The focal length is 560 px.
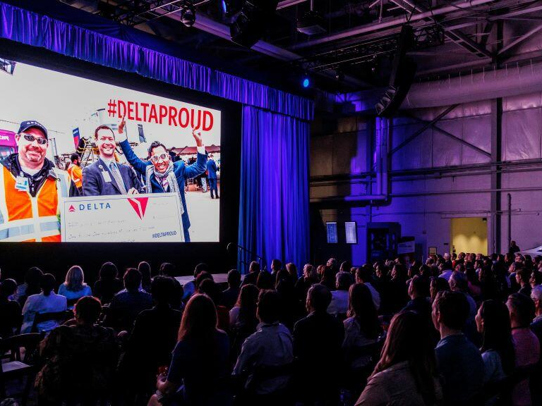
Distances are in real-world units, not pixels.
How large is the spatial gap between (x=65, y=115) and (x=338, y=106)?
378 inches

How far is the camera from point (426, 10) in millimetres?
12055

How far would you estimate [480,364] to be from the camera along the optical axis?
9.70 ft

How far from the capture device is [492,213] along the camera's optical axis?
51.2 ft

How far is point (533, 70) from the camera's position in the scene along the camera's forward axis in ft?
43.9

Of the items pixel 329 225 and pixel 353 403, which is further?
pixel 329 225

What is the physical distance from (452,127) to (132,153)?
9998mm

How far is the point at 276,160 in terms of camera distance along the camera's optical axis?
16.0 metres

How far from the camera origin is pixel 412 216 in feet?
57.1

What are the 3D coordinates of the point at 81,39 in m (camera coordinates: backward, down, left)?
(-10.77, -3.11, 3.60)

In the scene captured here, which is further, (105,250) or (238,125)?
(238,125)

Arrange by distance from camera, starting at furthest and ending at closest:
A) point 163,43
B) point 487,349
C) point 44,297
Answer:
point 163,43
point 44,297
point 487,349

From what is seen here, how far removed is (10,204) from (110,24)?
160 inches

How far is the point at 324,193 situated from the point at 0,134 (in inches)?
478

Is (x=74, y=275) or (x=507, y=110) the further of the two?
(x=507, y=110)

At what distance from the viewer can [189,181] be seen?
1304 cm

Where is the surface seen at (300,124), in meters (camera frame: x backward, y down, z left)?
(-16.85, -2.38, -0.91)

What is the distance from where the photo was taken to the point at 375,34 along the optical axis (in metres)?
13.4

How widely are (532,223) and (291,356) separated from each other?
1323cm

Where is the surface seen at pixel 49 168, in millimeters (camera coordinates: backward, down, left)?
(-10156, -613, 3954)

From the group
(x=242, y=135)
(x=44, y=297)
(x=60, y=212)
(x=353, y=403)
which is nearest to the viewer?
(x=353, y=403)

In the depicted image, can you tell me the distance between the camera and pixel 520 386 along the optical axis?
3.33 meters

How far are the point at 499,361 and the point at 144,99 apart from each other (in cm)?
1046
